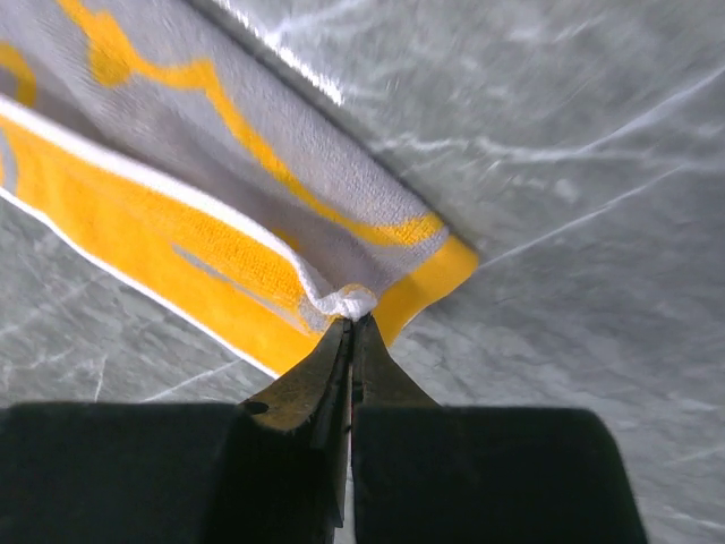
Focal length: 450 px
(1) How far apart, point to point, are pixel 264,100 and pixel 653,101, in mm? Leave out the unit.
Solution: 123
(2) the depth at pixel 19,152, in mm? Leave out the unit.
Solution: 198
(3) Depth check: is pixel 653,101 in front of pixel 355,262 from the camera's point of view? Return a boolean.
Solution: True
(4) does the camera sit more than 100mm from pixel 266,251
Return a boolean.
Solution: True
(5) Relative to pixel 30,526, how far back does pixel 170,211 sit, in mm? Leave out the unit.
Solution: 155
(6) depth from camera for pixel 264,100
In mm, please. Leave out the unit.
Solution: 155
